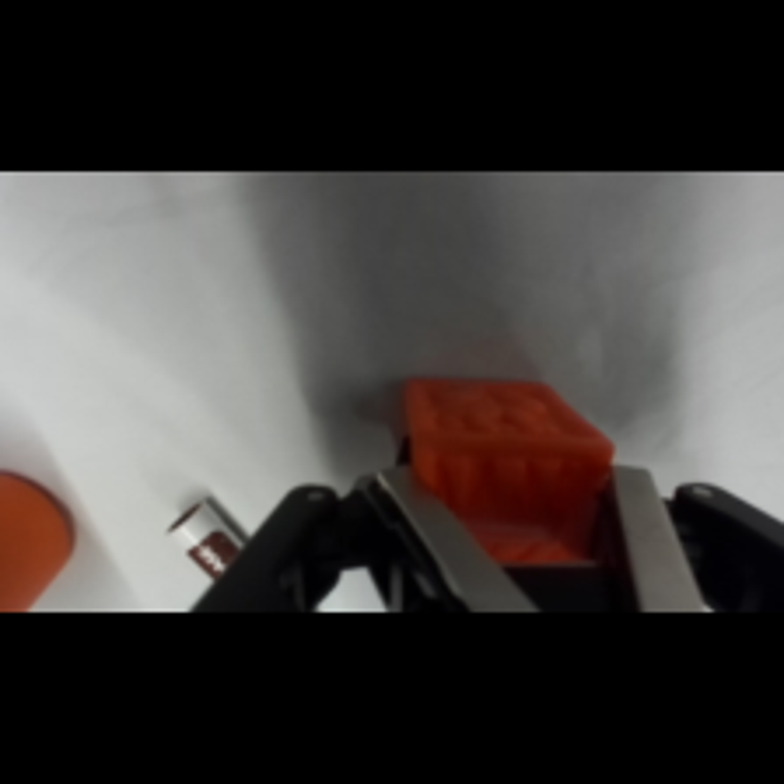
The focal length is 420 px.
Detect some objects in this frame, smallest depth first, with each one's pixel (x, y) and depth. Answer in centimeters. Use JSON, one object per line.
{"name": "orange round object", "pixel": [36, 533], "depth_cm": 16.8}
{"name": "small white cylinder", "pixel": [204, 533], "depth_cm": 16.9}

